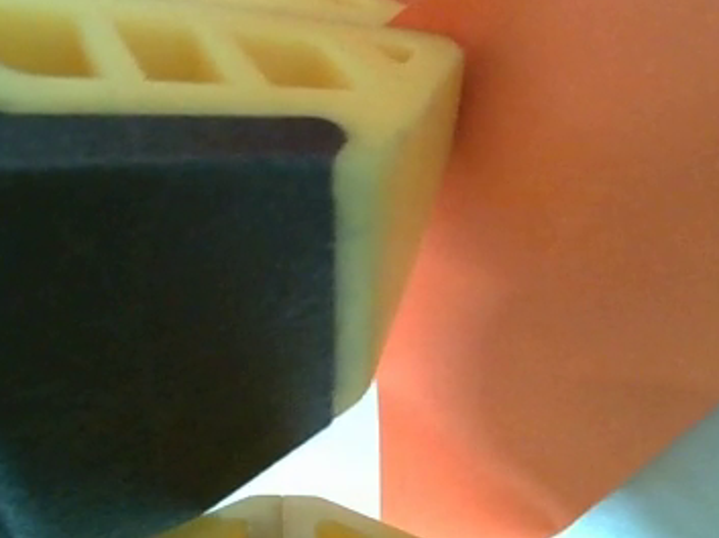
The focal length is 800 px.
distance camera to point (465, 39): 4 inches
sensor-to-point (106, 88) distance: 2 inches
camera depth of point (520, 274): 4 inches
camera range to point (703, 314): 3 inches
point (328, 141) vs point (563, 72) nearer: point (328, 141)
